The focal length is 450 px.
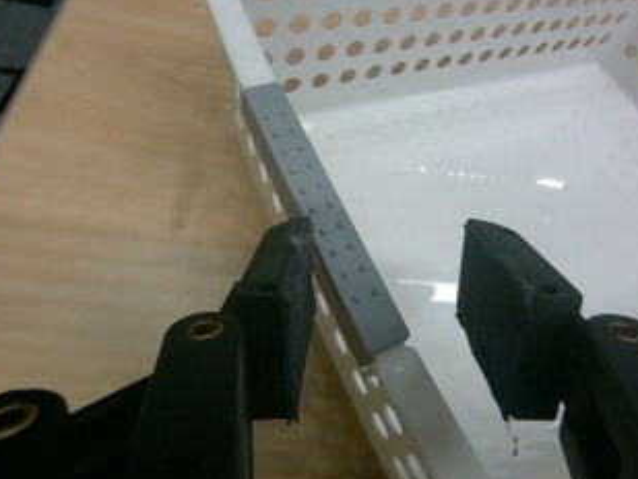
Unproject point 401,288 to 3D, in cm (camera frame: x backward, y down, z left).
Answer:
(-19.6, 2.1, -3.7)

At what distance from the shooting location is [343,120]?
234mm

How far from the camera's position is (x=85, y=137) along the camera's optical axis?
206 mm

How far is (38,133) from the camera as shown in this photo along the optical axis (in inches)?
7.95

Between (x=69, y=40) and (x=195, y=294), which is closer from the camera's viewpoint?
(x=195, y=294)

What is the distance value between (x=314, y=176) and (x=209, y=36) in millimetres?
176

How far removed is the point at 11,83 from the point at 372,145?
102.4 cm

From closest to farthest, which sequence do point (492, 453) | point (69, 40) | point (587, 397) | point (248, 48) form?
1. point (587, 397)
2. point (248, 48)
3. point (492, 453)
4. point (69, 40)

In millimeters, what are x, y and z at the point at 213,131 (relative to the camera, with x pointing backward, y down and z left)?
(-219, -52, 50)

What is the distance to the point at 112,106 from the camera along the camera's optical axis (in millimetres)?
216

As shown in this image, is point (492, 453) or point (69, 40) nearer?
point (492, 453)

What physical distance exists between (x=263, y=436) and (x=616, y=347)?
126mm

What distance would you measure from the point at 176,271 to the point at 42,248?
0.165 feet

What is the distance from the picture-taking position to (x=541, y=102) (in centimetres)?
26.9

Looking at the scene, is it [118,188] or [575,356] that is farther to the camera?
[118,188]

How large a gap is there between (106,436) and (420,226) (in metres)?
0.170

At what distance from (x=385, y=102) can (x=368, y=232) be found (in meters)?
0.082

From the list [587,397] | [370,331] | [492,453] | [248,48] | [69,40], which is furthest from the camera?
[69,40]

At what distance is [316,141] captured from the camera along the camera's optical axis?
225 mm

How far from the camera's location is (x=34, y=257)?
0.175m

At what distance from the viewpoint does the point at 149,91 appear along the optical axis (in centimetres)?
22.5

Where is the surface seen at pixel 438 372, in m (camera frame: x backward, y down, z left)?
(-0.181, 0.055, -0.049)

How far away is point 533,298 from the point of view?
0.070 metres
